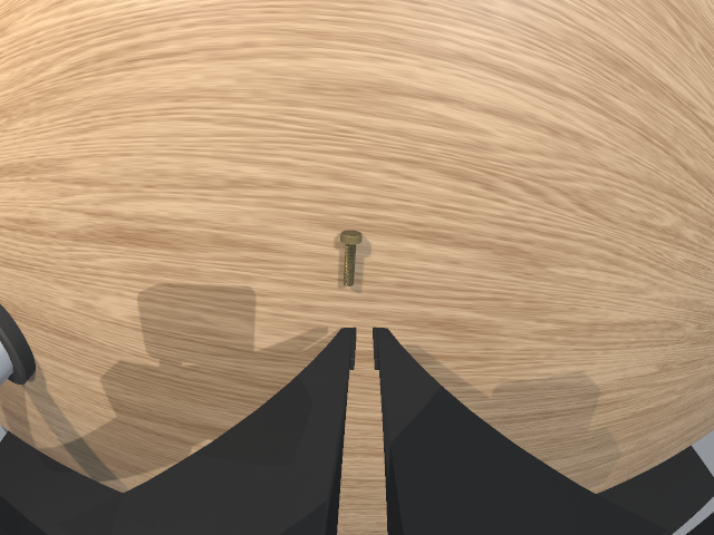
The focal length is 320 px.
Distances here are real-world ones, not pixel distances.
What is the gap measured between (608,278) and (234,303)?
226 mm

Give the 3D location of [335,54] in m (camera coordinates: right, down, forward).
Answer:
(-0.009, -0.088, 0.111)

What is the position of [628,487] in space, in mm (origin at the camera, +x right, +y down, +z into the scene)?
(659, 535, 435)

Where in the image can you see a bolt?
(349, 254)

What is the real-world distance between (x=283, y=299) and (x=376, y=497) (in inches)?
9.25

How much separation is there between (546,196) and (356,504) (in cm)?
31.4

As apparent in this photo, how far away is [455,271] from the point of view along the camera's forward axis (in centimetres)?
15.4

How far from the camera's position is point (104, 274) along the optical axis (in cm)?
14.7

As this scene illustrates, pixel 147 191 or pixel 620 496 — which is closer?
pixel 147 191

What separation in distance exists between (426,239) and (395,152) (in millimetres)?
43

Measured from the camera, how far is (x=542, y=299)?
16.4 centimetres

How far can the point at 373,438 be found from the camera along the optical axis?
20.7cm

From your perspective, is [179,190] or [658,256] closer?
[179,190]

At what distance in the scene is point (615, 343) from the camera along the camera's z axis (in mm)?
186

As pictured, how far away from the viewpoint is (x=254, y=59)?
11.0cm

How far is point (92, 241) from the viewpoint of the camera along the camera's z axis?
0.454 feet

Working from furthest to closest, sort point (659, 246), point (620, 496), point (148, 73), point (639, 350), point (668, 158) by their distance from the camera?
point (620, 496) → point (639, 350) → point (659, 246) → point (668, 158) → point (148, 73)

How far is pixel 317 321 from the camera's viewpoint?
163mm
